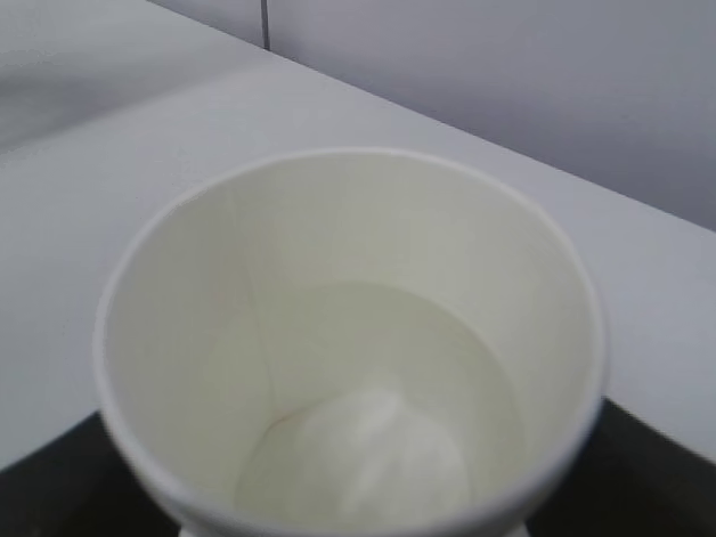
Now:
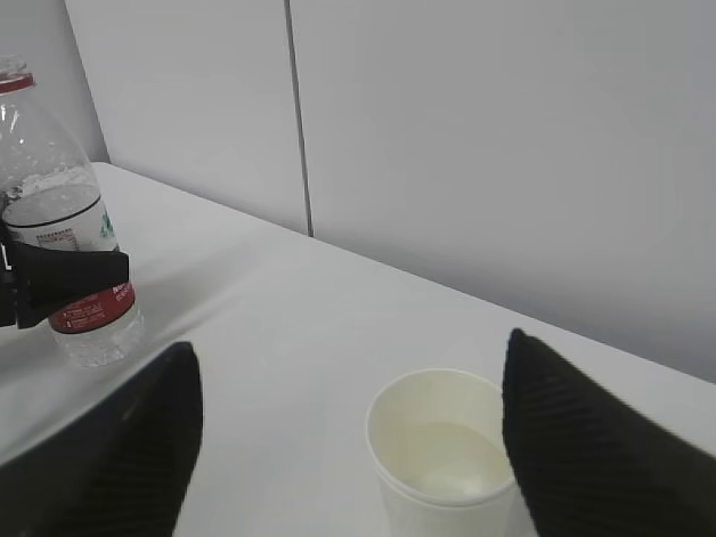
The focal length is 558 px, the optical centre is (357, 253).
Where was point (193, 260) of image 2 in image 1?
[87, 58]
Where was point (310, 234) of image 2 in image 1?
[266, 46]
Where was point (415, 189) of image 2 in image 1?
out of view
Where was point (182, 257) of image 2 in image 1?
[75, 53]
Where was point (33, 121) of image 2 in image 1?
out of view
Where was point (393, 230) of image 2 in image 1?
[378, 34]
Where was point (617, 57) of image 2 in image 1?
out of view
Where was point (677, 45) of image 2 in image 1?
out of view
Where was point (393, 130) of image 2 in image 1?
out of view
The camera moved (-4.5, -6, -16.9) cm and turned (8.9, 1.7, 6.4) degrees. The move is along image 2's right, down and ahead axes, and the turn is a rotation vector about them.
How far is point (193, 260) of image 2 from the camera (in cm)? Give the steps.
Match in image 1: (87, 58)
Lens distortion: small
Corrected for the turn = (87, 58) rotated by (-8.9, -1.7, -6.4) degrees = (62, 180)
Shift in x = 62 - 193 = -131 px
Pixels from centre = 62 - 357 = -295 px
Depth = (focal length * move right - pixels from centre * move ahead) / shift = (558 * (-4.5) - (-295) * (-16.9)) / (-131) = (-2511 - 4985.5) / (-131) = -7496.5 / (-131) = 57.2 cm
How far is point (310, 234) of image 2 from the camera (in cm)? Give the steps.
Match in image 1: (266, 46)
Lens distortion: small
Corrected for the turn = (266, 46) rotated by (-8.9, -1.7, -6.4) degrees = (236, 151)
Shift in y = 151 - 234 = -83 px
Pixels from centre = 151 - 253 = -102 px
Depth = (focal length * move down - pixels from centre * move ahead) / shift = (558 * (-6) - (-102) * (-16.9)) / (-83) = (-3348 - 1723.8) / (-83) = -5071.8 / (-83) = 61.1 cm
